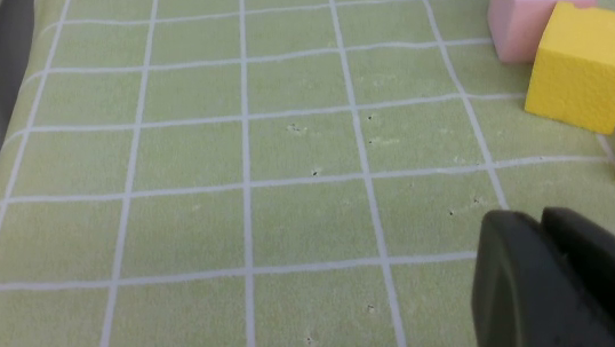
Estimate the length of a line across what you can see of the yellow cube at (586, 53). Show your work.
True size ≈ 5.5 cm
Edges: (570, 122), (598, 8)
Size in the image = √((598 - 570)² + (122 - 8)²) = 117 px
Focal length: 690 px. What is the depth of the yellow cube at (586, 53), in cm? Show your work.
Depth = focal length × true size / size in the image = 690 × 5.5 / 117 = 32.4 cm
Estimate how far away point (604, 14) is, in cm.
32.6
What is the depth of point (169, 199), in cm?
30.9
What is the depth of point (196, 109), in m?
0.36
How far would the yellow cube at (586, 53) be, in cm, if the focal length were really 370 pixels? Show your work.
Depth = focal length × true size / size in the image = 370 × 5.5 / 117 = 17.4 cm
